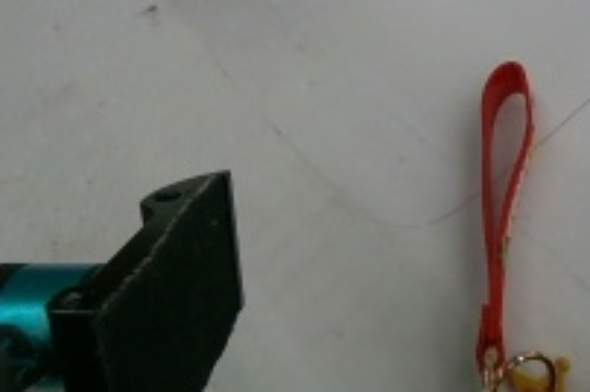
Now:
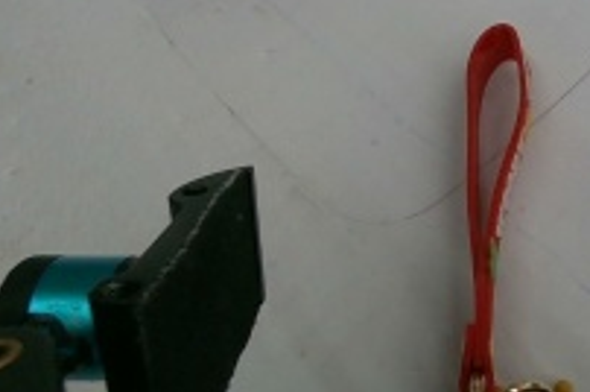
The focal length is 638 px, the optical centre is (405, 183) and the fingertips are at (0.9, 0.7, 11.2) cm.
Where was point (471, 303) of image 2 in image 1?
[485, 290]
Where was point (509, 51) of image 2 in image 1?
[517, 84]
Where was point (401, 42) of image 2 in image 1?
[424, 76]
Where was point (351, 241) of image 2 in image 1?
[382, 242]
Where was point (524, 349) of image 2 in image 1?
[529, 332]
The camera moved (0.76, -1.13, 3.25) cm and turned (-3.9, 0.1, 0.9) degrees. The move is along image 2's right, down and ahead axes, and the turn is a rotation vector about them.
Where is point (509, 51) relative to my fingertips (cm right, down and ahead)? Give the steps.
In image 1: (517, 84)
Lens distortion: small, but the shift is too small to rely on once the turn is undone
Depth ≈ 19.7 cm
Right of the camera = (x − centre x) × depth ÷ focal length = (509 − 405) × 19.7 ÷ 638 = 3.2 cm
Down from the camera = (y − centre y) × depth ÷ focal length = (51 − 183) × 19.7 ÷ 638 = -4.1 cm
From the fingertips = (right, down, depth) − fingertips = (3.2, -4.1, 19.7) − (0.9, 0.7, 11.2) = (2.3, -4.8, 8.5) cm
Between the fingers? no
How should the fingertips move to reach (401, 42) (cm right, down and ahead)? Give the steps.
In image 1: (424, 76)
Lens distortion: small
Corrected for the turn = (424, 76) rotated by (3.9, -0.1, -0.9) degrees = (421, 30)
Parallax in x = 421 − 401 = 20 px
Pixels from centre = 421 − 405 = 16 px
Depth = (focal length × move right − pixels from centre × move ahead) ÷ parallax = (638 × 0.76 − 16 × 3.25) ÷ 20 = (484.88 − 52) ÷ 20 = 432.88 ÷ 20 = 21.6 cm
Right of the camera = (x − centre x) × depth ÷ focal length = (401 − 405) × 21.6 ÷ 638 = -0.1 cm
Down from the camera = (y − centre y) × depth ÷ focal length = (42 − 183) × 21.6 ÷ 638 = -4.8 cm
From the fingertips = (right, down, depth) − fingertips = (-0.1, -4.8, 21.6) − (0.9, 0.7, 11.2) = (-1.0, -5.5, 10.4) cm
Between the fingers? no
